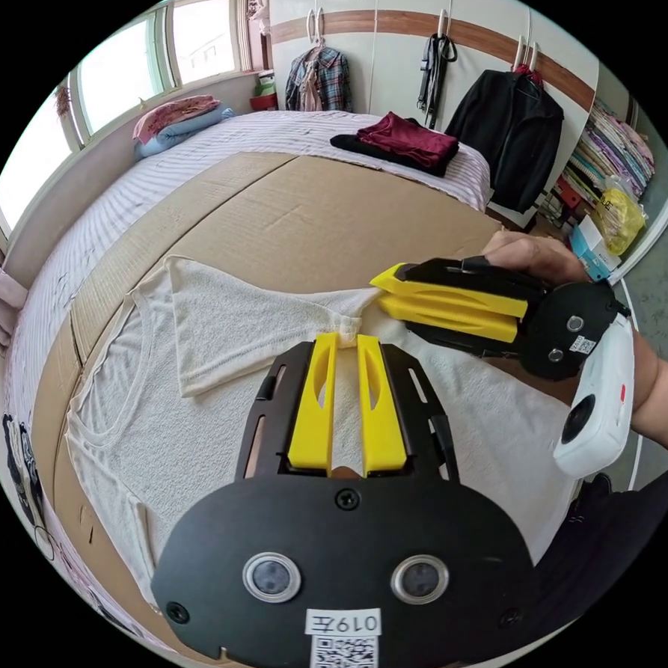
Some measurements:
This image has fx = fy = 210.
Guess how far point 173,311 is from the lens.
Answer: 268 millimeters
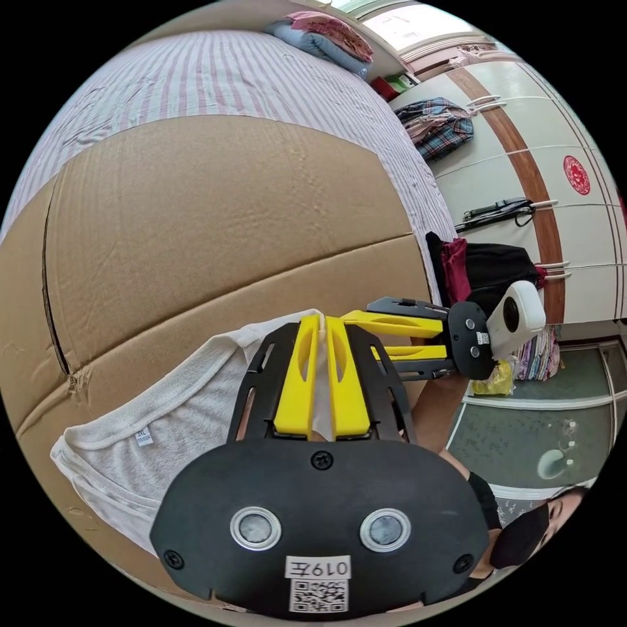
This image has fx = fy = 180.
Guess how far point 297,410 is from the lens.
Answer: 68 millimeters
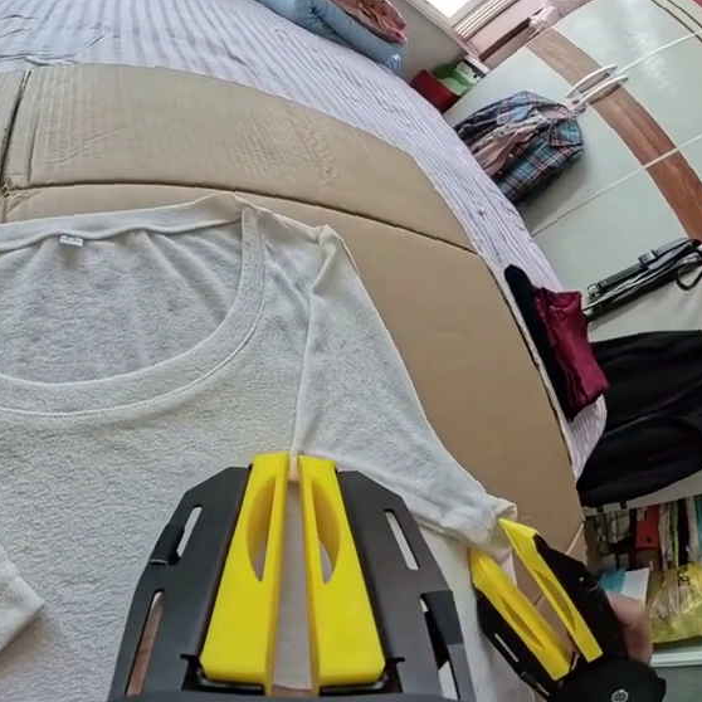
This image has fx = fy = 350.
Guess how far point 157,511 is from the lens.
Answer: 164 millimeters
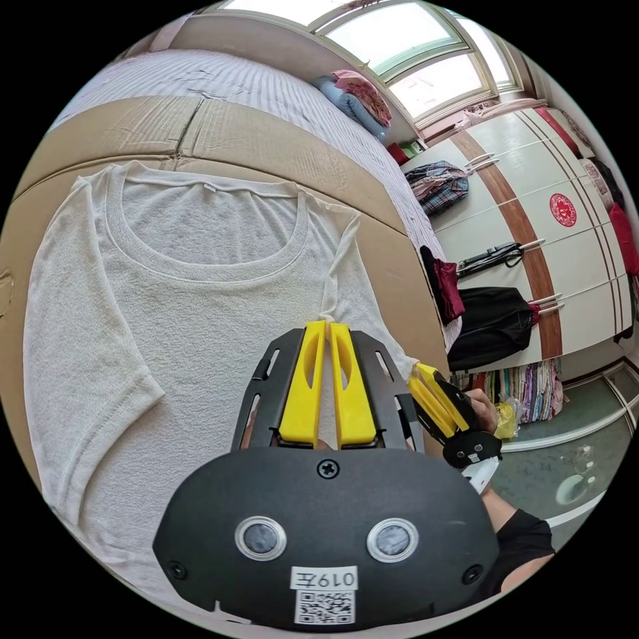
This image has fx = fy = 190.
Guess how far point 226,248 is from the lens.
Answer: 189 millimeters
